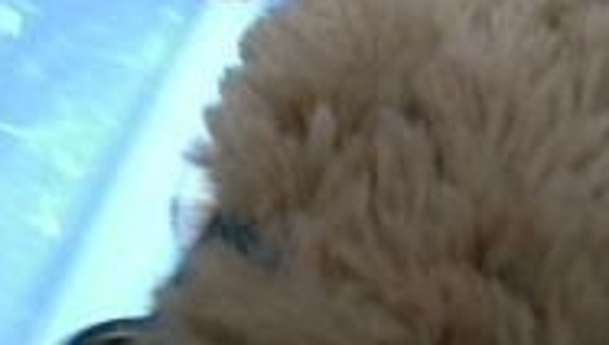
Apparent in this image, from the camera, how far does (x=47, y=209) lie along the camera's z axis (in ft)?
0.89

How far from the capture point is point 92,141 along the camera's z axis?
0.28m

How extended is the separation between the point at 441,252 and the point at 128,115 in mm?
225

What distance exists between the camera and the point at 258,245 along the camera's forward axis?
74 mm

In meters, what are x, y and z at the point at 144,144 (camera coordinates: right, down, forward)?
(-0.058, -0.010, 0.270)

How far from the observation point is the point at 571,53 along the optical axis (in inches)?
3.22

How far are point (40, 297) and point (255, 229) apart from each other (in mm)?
205

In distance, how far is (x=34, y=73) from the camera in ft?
1.00

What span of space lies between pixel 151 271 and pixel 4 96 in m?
0.11

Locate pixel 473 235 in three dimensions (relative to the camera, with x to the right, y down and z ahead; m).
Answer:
(0.017, 0.006, 0.071)

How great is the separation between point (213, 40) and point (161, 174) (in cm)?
5.7

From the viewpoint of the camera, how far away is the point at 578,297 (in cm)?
6.7

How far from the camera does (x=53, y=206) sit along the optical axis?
0.27 m

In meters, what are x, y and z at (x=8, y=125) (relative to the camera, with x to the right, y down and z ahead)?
(-0.116, -0.019, 0.297)

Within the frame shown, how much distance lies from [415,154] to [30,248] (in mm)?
223

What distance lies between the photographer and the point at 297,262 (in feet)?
0.23

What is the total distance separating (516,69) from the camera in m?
0.08

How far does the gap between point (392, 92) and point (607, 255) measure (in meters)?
0.03
